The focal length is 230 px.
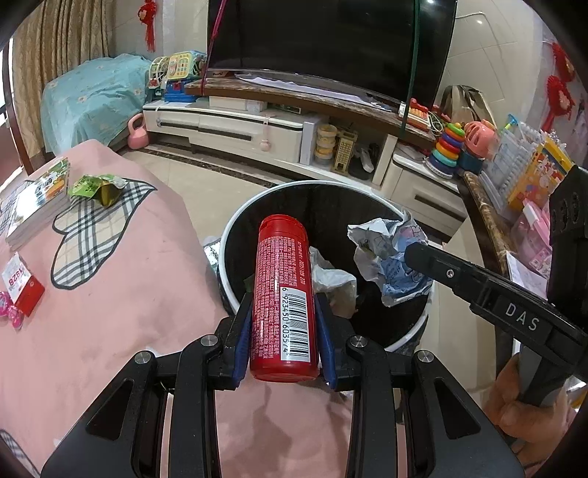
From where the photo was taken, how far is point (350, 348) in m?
0.073

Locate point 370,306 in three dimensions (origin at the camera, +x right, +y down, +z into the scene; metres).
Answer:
(0.108, 0.079, 0.258)

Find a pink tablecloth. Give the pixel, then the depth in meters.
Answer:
[111, 295], 0.168 meters

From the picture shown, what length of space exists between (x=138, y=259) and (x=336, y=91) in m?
1.058

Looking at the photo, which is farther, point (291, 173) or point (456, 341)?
point (291, 173)

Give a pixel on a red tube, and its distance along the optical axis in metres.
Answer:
(283, 295), 0.098 metres

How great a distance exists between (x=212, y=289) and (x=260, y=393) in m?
0.094

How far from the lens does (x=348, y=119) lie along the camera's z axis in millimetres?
801

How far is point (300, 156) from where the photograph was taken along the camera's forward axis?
100.9cm

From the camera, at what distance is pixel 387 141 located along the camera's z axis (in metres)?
0.829

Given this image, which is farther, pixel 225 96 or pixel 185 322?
pixel 225 96

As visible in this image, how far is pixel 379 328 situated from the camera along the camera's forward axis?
222mm

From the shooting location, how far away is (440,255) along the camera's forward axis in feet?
0.383

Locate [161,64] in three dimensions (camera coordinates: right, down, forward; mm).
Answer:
(-802, -1164, 983)

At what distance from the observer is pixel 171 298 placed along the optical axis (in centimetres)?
17.2

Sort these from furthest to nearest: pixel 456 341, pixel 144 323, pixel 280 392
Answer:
pixel 456 341 > pixel 144 323 > pixel 280 392

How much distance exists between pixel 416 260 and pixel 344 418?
128 mm

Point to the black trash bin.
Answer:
[370,192]

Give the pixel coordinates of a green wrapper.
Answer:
(95,186)

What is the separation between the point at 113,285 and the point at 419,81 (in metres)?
1.114

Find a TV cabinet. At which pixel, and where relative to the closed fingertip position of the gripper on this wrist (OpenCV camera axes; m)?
(258, 128), offset (-0.116, -0.562, 0.837)

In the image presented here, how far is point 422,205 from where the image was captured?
2.793ft
